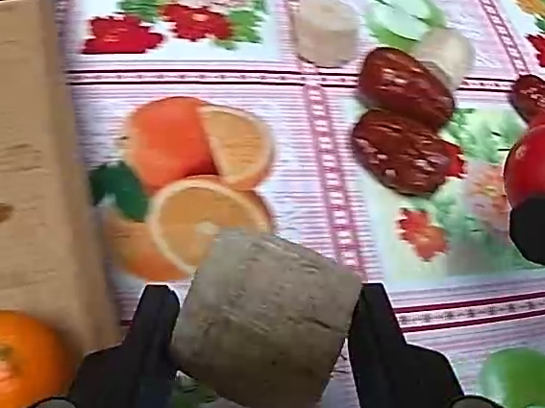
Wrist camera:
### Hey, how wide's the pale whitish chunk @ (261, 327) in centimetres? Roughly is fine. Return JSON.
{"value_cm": 3}

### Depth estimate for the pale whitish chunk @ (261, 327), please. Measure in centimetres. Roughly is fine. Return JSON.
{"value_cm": 10}

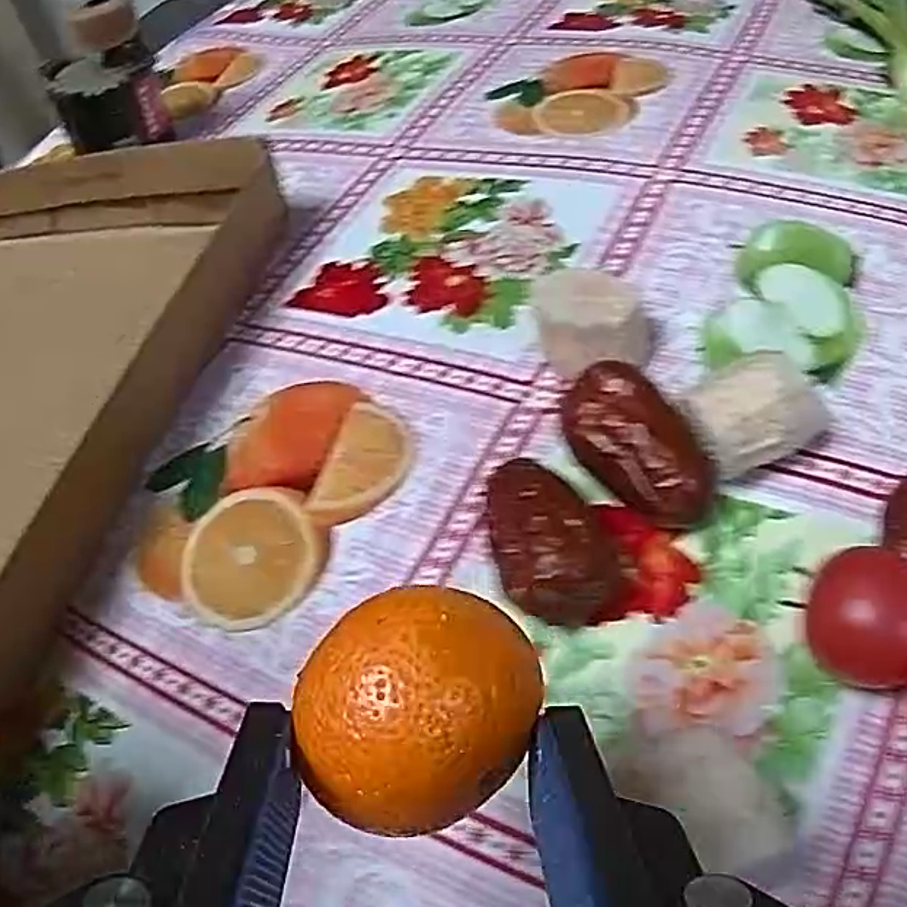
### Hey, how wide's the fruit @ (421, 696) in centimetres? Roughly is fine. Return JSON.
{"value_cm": 4}

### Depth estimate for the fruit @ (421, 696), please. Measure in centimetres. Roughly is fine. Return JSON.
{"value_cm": 11}

